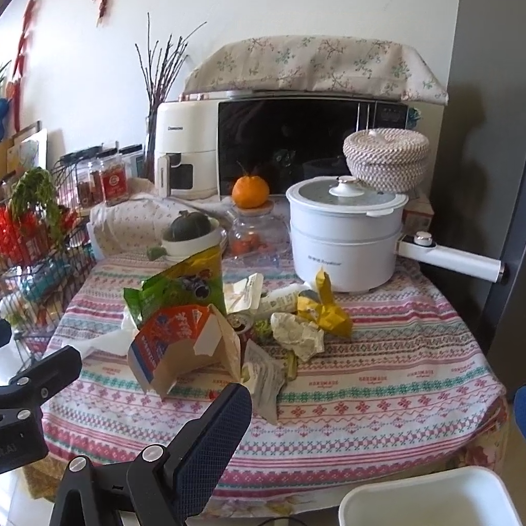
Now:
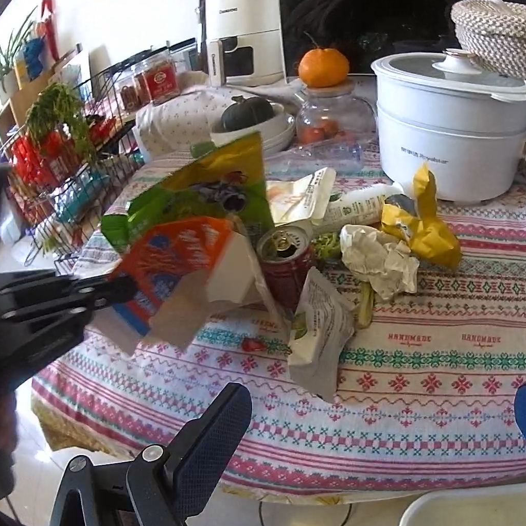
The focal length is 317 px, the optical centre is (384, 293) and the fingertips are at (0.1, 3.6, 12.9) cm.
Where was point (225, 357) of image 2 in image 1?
[196, 405]
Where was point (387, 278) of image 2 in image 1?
[304, 345]
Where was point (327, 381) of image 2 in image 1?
[270, 413]
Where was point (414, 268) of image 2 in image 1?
[321, 336]
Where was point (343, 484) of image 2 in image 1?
[291, 478]
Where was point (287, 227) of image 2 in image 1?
[236, 313]
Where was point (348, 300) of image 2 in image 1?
[279, 362]
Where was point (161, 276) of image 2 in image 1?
[159, 342]
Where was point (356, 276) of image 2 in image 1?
[283, 346]
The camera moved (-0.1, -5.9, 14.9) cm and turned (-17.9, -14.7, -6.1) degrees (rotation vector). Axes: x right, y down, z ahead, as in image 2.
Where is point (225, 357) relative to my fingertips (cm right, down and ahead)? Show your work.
Match in image 1: (196, 405)
Lens distortion: too large to triangulate
Depth by eye ~ 27.8 cm
Right of the camera ~ -15.6 cm
Down from the camera ~ 6.3 cm
Offset = (right, down, depth) - fingertips = (-15.6, 6.3, 27.8) - (0.1, 3.6, 12.9) = (-15.7, 2.7, 14.9) cm
Between the fingers? no
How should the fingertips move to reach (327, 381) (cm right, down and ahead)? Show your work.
Match in image 1: (270, 413)
Lens distortion: too large to triangulate
Depth by eye ~ 25.5 cm
Right of the camera ~ -4.8 cm
Down from the camera ~ 7.3 cm
Offset = (right, down, depth) - fingertips = (-4.8, 7.3, 25.5) - (0.1, 3.6, 12.9) = (-4.9, 3.7, 12.6) cm
Between the fingers? no
